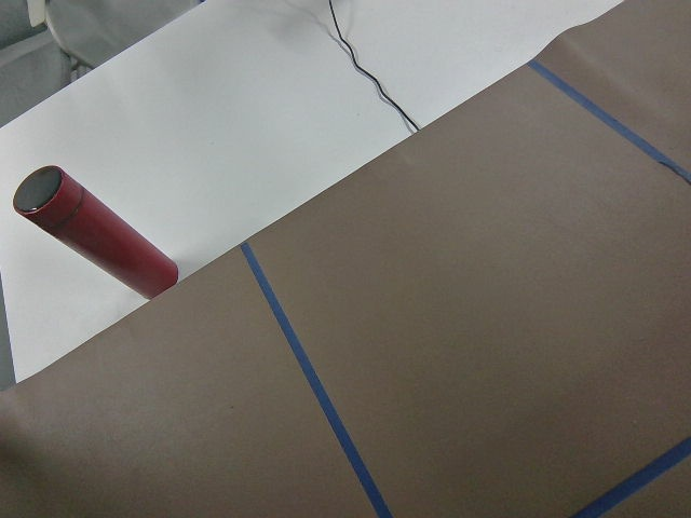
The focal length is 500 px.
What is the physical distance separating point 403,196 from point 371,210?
3.8cm

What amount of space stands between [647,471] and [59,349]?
0.72 metres

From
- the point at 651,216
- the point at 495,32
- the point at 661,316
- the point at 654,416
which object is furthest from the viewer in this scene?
the point at 495,32

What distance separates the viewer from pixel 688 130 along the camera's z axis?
0.50 m

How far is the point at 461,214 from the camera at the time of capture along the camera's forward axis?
52.2 cm

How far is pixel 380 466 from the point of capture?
42.8 cm

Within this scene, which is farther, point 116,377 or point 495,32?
point 495,32

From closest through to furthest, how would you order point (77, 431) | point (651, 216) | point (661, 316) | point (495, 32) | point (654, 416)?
point (654, 416), point (661, 316), point (651, 216), point (77, 431), point (495, 32)

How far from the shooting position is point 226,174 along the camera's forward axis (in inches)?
31.01

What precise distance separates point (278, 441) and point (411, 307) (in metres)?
0.18

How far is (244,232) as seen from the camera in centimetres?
72.4

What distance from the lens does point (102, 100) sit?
0.97 m

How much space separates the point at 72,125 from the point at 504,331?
0.90 m

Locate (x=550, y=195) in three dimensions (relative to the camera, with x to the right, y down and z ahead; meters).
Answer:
(0.205, -0.066, 0.505)

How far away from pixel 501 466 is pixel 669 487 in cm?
11.9

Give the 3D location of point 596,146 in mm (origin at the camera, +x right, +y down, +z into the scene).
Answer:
(258, -119, 517)

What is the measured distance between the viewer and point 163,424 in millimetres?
500

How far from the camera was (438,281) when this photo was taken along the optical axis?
1.622ft

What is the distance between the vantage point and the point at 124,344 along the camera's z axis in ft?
1.83

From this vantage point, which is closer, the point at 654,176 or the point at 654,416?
the point at 654,416

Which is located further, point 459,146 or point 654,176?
point 459,146

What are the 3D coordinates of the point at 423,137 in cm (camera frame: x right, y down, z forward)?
(9.0, -14.4, 58.3)

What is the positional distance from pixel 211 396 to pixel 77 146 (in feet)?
2.15
